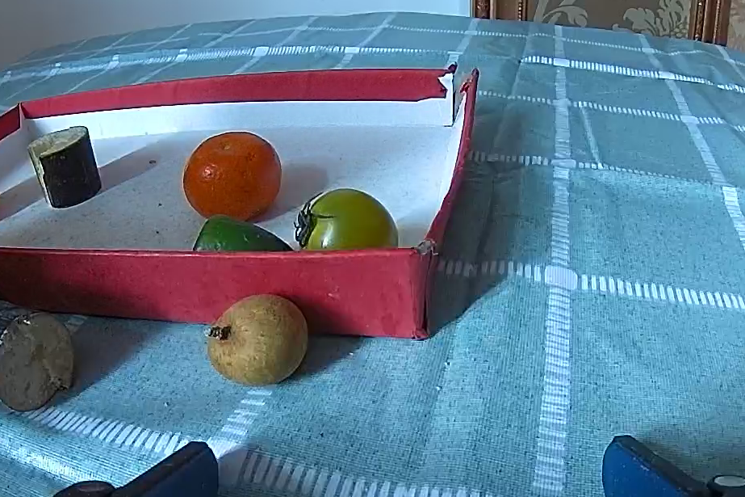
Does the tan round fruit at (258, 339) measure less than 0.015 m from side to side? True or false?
false

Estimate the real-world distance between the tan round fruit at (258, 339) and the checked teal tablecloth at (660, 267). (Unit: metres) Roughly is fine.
Looks like 0.16 m.

